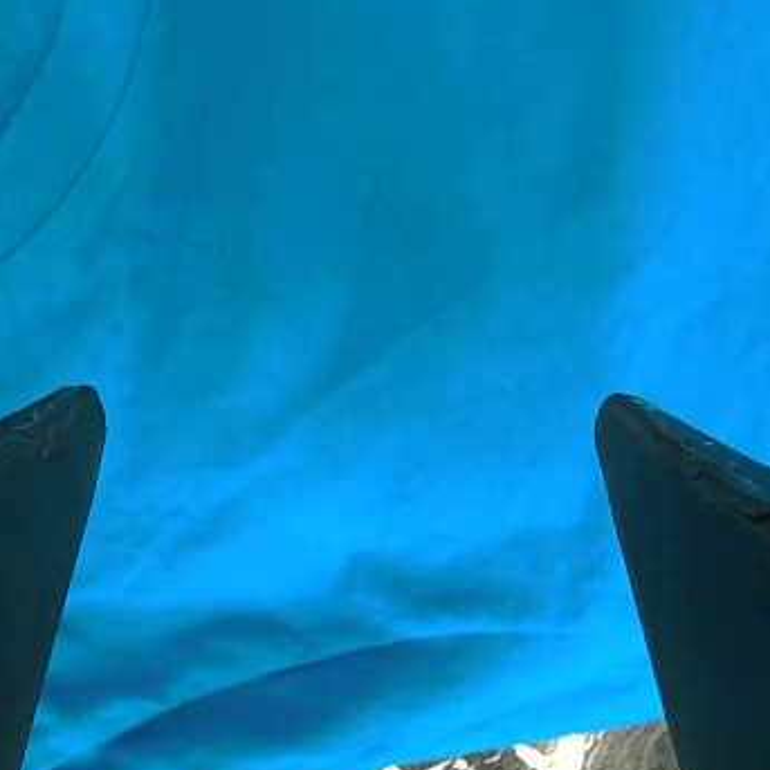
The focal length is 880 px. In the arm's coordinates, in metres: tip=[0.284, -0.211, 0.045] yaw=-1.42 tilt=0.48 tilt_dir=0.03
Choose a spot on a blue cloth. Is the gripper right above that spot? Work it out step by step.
Blue cloth: pixel (369, 115)
Spot straight below the gripper: (340, 342)
Offset right in the picture ≈ 0.005 m
Offset up in the picture ≈ 0.046 m
Picture right, in the arm's axes = (cos(yaw), sin(yaw)) = (cos(-1.42), sin(-1.42)) = (0.150, -0.989)
Picture up, in the arm's axes = (-sin(yaw), cos(yaw)) = (0.989, 0.150)
Move = offset right × picture right + offset up × picture up = 0.005 × (0.150, -0.989) + 0.046 × (0.989, 0.150) = (0.046, 0.002) m
New position = tip + move = (0.284, -0.211) + (0.046, 0.002) = (0.330, -0.209) m
Length of the move = √(0.046² + 0.002²) = 0.046 m
Lined up (within 0.02 m)? 0.046 ≥ 0.02, so no
